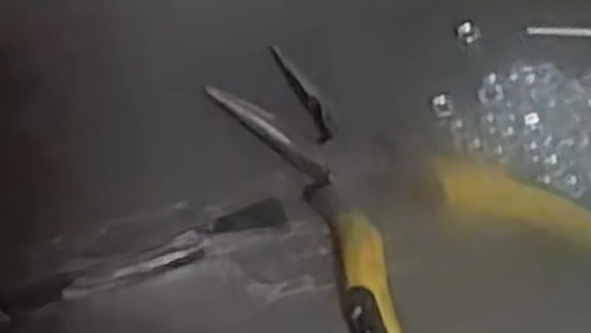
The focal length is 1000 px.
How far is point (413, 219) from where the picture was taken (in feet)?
1.016

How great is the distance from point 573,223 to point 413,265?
5.2 centimetres

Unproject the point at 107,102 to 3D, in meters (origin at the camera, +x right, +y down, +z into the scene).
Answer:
(-0.065, -0.022, 0.349)

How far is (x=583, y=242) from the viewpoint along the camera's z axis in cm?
30.4

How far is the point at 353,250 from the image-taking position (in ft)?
0.976

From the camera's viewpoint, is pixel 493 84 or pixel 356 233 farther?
pixel 493 84

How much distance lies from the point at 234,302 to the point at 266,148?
0.190 feet

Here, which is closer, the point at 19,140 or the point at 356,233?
the point at 356,233

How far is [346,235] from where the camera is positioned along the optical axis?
0.301 m

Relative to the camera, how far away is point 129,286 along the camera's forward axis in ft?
1.014

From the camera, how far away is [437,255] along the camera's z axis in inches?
12.11

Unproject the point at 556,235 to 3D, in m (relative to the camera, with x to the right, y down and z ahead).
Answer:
(0.081, 0.021, 0.306)

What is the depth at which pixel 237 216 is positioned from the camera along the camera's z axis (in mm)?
325

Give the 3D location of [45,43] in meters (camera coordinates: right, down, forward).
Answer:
(-0.091, -0.045, 0.369)

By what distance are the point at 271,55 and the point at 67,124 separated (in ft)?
0.249

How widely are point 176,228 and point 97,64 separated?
0.073 meters

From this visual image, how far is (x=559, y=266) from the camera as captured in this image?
303 mm

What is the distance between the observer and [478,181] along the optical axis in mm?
311

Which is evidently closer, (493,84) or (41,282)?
(41,282)

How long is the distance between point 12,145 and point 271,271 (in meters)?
0.098

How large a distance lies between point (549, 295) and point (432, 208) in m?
0.044
